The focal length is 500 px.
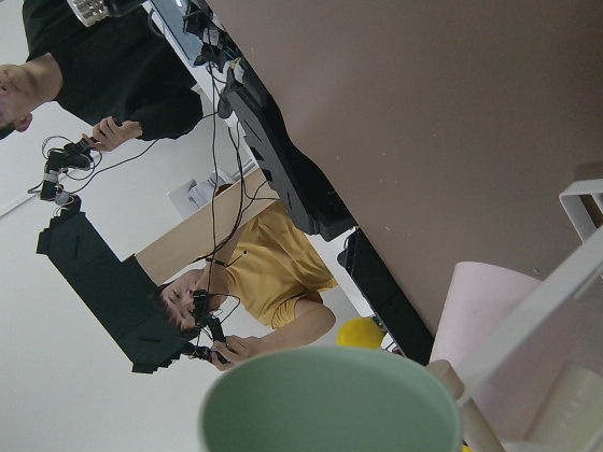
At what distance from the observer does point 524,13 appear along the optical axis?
28.0cm

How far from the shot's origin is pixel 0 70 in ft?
4.45

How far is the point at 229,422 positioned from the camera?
17.0cm

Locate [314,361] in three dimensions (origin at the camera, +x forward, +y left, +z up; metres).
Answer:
(0.185, -0.005, -0.050)

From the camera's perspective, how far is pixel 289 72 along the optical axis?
572mm

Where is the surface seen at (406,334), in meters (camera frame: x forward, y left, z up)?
(0.721, -0.151, -0.156)

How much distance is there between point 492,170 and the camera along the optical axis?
387 millimetres

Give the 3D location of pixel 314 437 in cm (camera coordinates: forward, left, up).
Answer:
(18.0, -0.5, -7.6)

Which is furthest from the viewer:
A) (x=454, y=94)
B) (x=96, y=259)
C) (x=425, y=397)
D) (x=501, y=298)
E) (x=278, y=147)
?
(x=96, y=259)

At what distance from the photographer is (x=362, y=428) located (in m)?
0.18

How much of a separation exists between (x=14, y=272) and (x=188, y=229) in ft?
4.80

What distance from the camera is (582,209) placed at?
33.4 cm

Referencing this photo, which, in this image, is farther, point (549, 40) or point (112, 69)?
point (112, 69)

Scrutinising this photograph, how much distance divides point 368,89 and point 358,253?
28.6 cm

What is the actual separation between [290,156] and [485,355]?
0.50 m

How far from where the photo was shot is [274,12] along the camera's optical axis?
1.677ft

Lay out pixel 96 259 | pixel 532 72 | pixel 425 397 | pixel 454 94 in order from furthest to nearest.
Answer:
pixel 96 259 > pixel 454 94 > pixel 532 72 > pixel 425 397

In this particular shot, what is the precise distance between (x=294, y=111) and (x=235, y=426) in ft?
1.64

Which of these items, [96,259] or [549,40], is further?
[96,259]

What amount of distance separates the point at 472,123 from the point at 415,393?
0.844 feet

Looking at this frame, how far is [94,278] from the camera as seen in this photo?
1.15 m

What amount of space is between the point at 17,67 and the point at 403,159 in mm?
1329

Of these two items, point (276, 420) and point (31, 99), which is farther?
point (31, 99)
